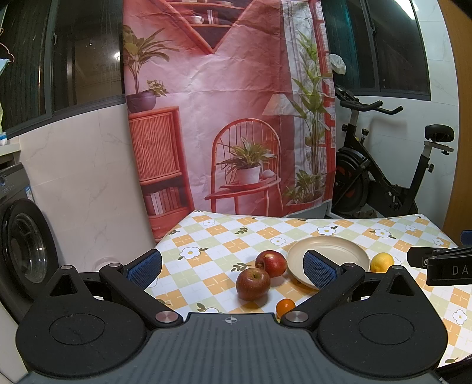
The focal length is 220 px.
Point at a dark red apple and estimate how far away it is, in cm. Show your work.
Position in the image: (253, 281)
Edges: (235, 284), (270, 284)
Size in pixels = 270 - 235 = 35 px
Physical size ≈ 6.4 cm
Distance from the camera = focal length · physical size / size in pixels = 220 · 6.4 / 35 = 40.2 cm
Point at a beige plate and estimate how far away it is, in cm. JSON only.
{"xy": [338, 250], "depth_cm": 50.4}
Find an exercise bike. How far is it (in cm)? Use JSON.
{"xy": [361, 183], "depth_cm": 136.3}
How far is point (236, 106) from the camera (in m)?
0.991
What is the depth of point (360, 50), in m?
1.373
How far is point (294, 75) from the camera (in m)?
1.087
